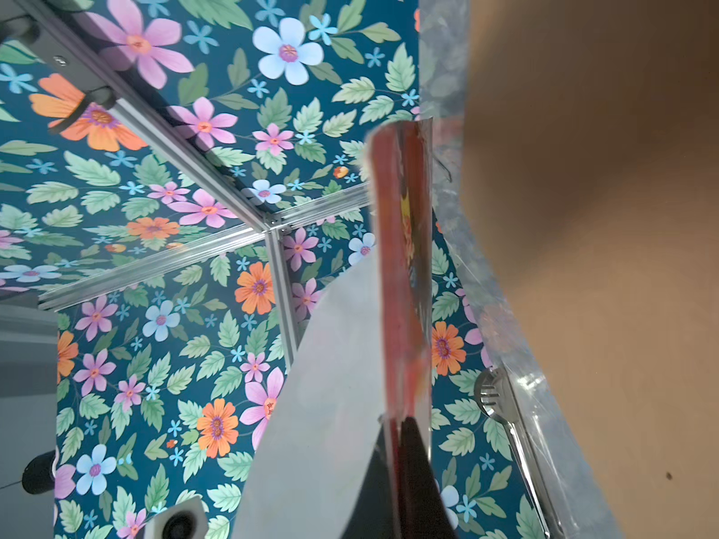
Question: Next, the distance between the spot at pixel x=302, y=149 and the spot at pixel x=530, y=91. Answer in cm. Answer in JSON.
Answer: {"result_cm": 47.5}

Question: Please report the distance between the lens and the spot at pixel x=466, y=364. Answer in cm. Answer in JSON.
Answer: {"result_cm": 63.3}

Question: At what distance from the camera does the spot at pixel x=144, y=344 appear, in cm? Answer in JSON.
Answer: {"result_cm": 79.5}

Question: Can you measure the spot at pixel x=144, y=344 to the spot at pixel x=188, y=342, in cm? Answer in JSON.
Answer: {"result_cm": 11.1}

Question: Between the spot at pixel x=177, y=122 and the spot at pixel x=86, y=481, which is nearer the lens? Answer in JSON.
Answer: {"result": "spot at pixel x=177, y=122"}

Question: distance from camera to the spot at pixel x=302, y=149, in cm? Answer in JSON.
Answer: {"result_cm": 59.6}

